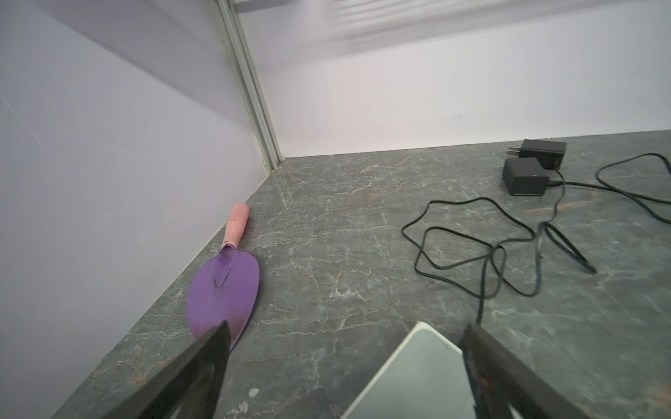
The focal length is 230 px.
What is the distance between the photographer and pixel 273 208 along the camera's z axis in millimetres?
376

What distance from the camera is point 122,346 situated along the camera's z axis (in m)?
0.228

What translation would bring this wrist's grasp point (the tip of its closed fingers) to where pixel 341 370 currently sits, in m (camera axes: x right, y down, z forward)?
(0.002, 0.064, 0.082)

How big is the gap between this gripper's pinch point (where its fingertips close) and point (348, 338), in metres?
0.113

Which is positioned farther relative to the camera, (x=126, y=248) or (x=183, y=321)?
(x=126, y=248)

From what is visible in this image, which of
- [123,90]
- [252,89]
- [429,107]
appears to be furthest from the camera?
[252,89]

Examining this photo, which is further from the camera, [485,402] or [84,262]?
[84,262]

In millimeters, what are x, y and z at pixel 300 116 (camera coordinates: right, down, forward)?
(-83, -179, 504)

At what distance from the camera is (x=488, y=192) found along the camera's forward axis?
0.309m

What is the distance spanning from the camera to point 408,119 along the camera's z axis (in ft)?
1.499

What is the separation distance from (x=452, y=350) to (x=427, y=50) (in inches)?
16.51

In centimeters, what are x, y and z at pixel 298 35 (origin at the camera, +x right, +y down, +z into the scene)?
(-7.4, -28.9, 42.7)

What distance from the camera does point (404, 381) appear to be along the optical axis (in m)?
0.145

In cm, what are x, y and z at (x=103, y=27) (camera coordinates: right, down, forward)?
(-27.0, -19.2, 27.0)

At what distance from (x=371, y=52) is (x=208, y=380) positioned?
0.468 meters

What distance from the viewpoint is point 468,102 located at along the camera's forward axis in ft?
1.381

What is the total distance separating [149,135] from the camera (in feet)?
1.030

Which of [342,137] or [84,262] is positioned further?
[342,137]

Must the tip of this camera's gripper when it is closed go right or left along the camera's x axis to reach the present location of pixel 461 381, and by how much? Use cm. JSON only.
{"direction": "right", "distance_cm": 7.3}

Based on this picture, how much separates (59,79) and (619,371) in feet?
1.677

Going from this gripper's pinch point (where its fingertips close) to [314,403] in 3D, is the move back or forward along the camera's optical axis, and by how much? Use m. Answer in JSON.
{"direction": "forward", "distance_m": 0.070}

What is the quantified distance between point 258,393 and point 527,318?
0.693 ft

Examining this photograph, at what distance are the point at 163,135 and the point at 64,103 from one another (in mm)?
98

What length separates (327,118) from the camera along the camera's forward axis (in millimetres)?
492

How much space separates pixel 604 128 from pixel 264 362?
584mm

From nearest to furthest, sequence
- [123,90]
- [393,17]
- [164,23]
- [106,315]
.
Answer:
[106,315], [123,90], [164,23], [393,17]

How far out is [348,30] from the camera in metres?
0.408
